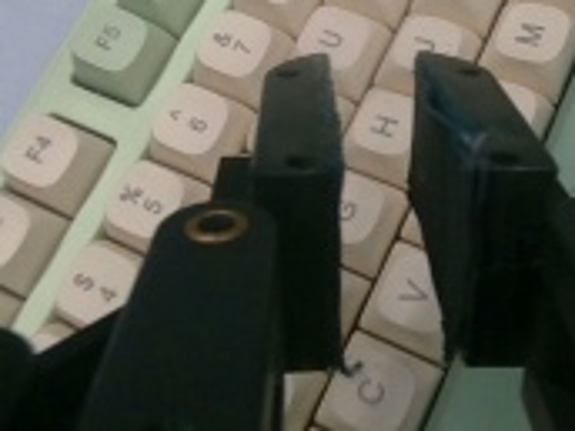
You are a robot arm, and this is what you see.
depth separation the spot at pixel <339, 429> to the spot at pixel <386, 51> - 2.5cm
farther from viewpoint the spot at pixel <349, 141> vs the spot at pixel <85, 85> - the spot at pixel <85, 85>
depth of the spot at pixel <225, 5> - 16.1cm
